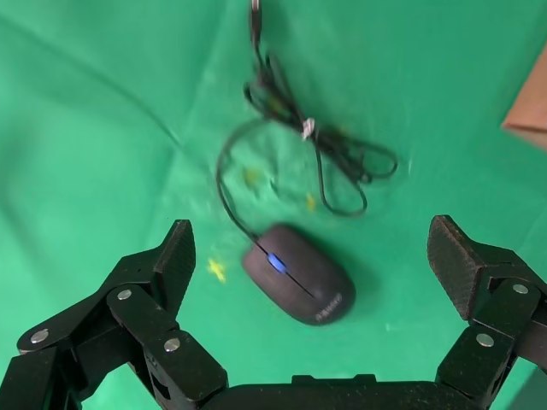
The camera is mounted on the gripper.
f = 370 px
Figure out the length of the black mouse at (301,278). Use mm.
Estimated 106 mm.
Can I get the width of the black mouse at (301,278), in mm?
Something like 61 mm.
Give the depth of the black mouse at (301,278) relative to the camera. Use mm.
Estimated at 330 mm.
